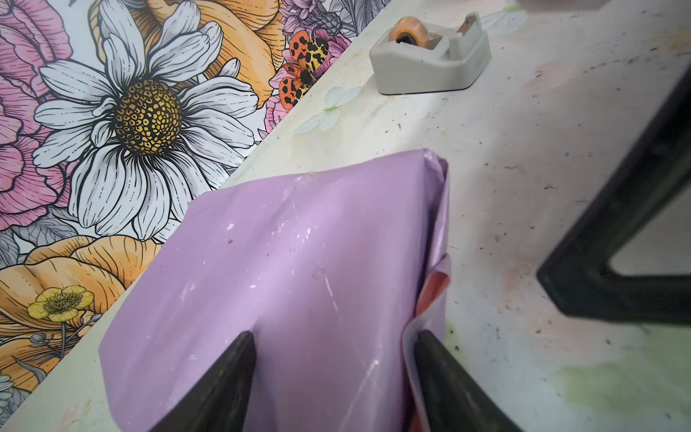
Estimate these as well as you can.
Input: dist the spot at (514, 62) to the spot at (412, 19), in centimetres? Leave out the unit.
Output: 10.5
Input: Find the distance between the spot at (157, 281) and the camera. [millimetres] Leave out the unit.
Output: 174
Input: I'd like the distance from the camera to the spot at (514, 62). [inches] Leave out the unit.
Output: 8.9
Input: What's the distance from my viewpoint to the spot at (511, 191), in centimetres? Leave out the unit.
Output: 15.9
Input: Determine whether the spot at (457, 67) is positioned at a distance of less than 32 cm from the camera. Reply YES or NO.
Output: YES
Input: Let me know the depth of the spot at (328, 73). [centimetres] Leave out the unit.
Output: 45.6
